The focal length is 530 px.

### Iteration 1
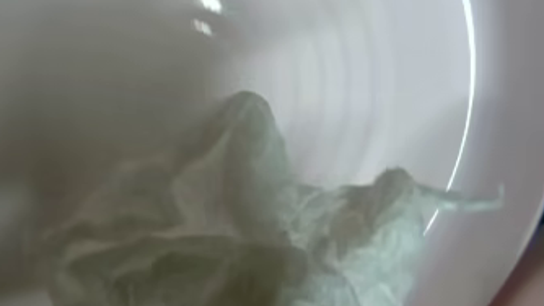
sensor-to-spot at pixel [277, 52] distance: 13.4 centimetres
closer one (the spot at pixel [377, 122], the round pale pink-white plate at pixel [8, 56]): the round pale pink-white plate at pixel [8, 56]
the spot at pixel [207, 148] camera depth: 12.5 centimetres
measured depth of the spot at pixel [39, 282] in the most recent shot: 12.7 centimetres
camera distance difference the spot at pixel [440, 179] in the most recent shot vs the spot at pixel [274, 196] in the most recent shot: 3.0 centimetres

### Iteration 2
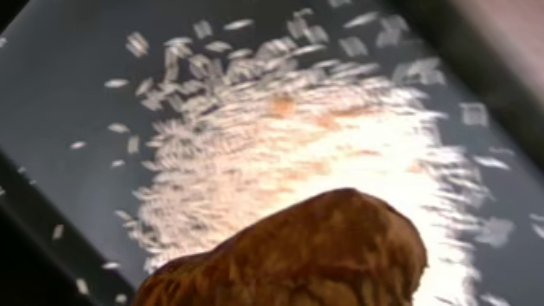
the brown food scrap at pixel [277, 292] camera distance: 7.2 centimetres
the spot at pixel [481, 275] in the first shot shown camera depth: 14.3 centimetres
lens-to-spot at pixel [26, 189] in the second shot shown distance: 20.8 centimetres
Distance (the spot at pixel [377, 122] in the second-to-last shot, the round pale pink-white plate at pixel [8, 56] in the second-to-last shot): 9.4 centimetres
